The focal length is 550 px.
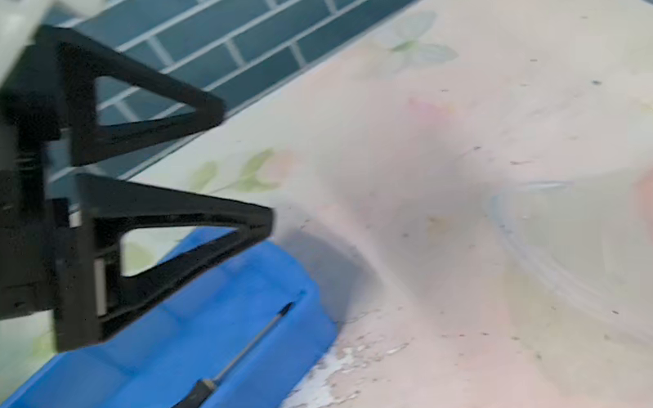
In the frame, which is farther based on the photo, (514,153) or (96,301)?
(514,153)

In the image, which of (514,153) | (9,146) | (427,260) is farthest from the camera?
(514,153)

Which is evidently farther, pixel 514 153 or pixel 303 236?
pixel 303 236

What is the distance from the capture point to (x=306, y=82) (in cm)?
68.0

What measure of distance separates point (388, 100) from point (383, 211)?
0.482 feet

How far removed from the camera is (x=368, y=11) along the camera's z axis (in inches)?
29.24

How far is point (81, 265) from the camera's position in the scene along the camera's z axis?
241 millimetres

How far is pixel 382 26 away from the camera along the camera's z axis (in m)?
0.695

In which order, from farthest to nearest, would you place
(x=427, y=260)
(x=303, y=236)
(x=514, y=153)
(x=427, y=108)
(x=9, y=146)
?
(x=427, y=108)
(x=303, y=236)
(x=514, y=153)
(x=427, y=260)
(x=9, y=146)

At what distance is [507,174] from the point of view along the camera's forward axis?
47.7 centimetres

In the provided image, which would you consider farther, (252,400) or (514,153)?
(514,153)

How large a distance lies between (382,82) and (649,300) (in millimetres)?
375

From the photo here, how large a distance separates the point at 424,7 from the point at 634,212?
1.299 ft

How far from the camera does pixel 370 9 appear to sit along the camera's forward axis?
2.435 ft

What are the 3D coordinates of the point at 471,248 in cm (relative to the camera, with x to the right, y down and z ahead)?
(12.0, 3.6, 44.5)

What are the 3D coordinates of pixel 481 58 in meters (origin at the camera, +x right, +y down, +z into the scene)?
(0.171, -0.151, 0.590)

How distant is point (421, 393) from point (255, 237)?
194 mm

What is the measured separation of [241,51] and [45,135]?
0.487m

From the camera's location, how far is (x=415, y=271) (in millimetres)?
456

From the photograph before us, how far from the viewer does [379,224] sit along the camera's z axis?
1.653 ft

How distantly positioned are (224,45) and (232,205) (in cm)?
48.9

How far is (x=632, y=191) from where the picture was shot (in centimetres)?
41.0

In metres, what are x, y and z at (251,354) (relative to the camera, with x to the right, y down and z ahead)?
(-0.042, 0.092, 0.402)
